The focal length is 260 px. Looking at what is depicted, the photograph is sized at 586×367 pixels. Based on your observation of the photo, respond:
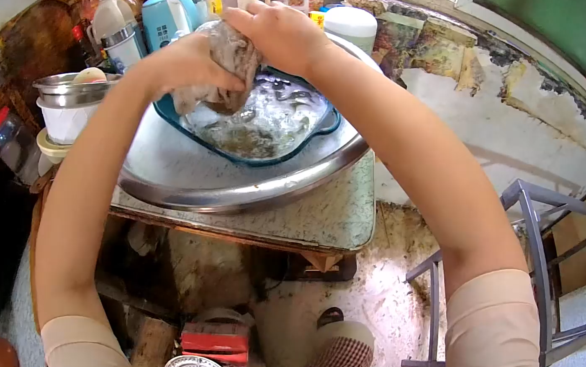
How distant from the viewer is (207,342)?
1.957 feet

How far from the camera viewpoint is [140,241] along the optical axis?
2.863 ft

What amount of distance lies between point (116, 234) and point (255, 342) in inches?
27.91

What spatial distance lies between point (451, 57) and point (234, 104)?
63.0 centimetres

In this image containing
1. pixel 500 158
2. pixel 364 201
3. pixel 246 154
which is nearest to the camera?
pixel 246 154

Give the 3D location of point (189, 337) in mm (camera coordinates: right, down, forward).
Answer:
(-299, 430, 591)

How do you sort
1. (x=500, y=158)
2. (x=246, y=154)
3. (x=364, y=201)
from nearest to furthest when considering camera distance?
1. (x=246, y=154)
2. (x=364, y=201)
3. (x=500, y=158)

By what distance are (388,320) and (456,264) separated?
36.23 inches

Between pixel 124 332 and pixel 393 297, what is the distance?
1032 mm

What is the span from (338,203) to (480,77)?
64.7 centimetres

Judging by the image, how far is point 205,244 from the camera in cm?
107.9

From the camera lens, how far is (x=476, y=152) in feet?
2.645

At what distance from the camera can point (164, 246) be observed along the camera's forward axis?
3.374ft

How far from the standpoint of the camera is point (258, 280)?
3.073 ft

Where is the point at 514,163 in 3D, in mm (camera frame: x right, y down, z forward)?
(906, -108, 763)

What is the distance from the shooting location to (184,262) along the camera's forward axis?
1034mm

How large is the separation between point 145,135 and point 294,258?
0.717 metres

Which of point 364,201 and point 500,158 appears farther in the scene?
point 500,158

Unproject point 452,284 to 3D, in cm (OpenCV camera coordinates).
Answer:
(12.9, 7.9, 16.7)

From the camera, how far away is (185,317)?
0.781 metres

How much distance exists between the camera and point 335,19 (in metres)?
0.432

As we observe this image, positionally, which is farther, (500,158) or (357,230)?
(500,158)

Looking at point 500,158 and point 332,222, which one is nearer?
point 332,222
